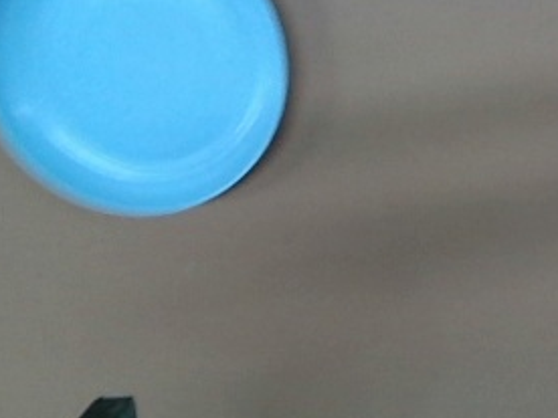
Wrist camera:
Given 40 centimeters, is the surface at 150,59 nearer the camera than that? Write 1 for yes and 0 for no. 0
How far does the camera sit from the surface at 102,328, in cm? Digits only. 61.2
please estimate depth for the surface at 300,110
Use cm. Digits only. 52.9
